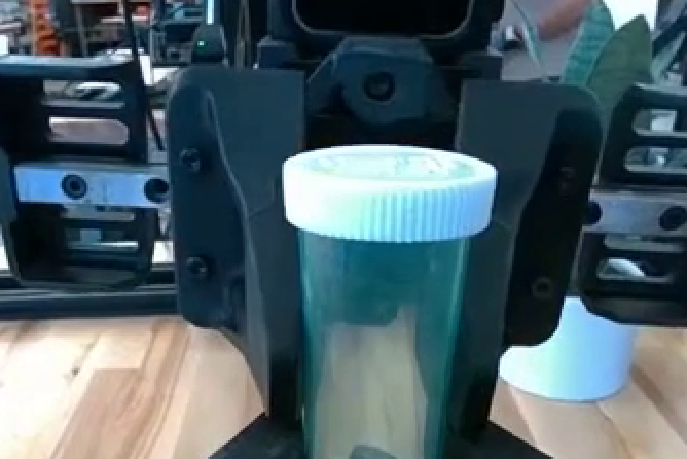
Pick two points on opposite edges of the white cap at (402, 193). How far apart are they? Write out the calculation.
Physical span ≈ 2.5 cm
Edge pixels: (284, 193), (492, 193)
Span in pixels = 492 - 284 = 208 px
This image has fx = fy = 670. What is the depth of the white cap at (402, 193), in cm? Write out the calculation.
Depth = focal length * physical span / span in pixels = 670 * 2.5 / 208 = 8.1 cm
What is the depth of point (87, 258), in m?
0.186
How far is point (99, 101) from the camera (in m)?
0.166
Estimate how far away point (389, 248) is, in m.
0.079
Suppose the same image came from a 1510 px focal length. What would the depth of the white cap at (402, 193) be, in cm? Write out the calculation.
Depth = focal length * physical span / span in pixels = 1510 * 2.5 / 208 = 18.1 cm
